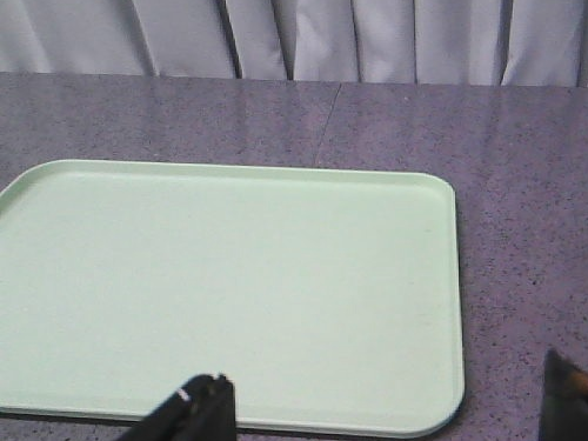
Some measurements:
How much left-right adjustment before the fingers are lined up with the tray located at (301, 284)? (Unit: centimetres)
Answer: 5.5 cm left
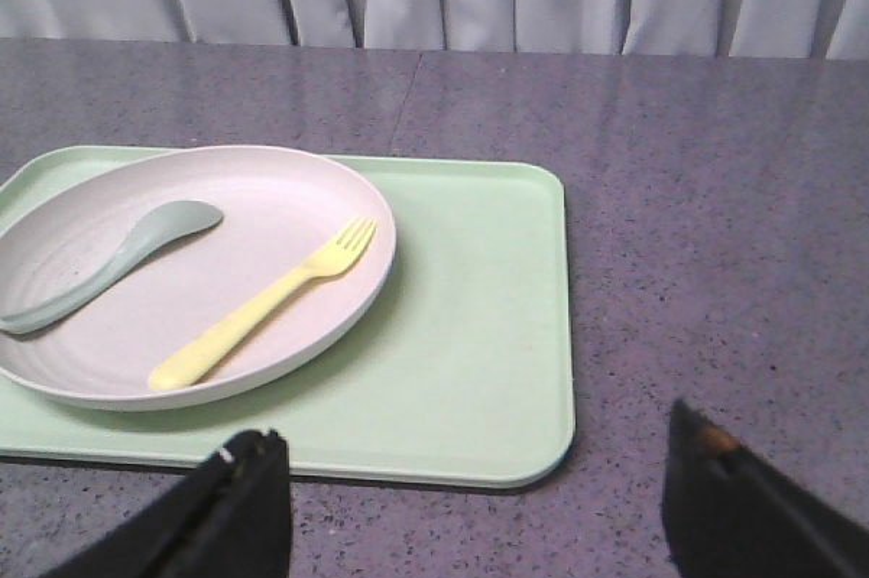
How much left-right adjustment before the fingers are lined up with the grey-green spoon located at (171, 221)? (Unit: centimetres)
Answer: 18.2 cm left
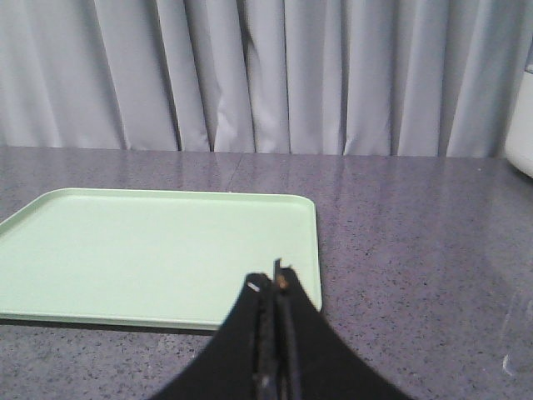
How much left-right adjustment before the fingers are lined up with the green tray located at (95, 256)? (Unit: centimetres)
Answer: 18.6 cm left
